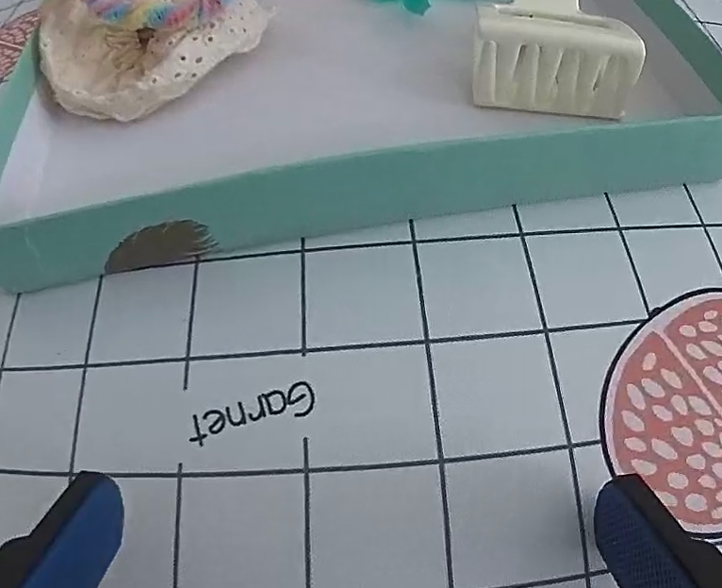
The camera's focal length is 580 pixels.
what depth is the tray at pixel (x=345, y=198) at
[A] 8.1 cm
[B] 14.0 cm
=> [B] 14.0 cm
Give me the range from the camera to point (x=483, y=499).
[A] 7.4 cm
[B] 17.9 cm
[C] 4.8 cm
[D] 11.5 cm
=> [D] 11.5 cm
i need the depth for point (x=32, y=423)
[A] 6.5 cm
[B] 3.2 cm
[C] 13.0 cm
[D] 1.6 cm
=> [C] 13.0 cm
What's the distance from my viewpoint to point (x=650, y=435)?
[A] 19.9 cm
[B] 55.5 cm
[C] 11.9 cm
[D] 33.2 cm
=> [C] 11.9 cm
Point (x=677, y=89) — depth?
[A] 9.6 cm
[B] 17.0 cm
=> [B] 17.0 cm
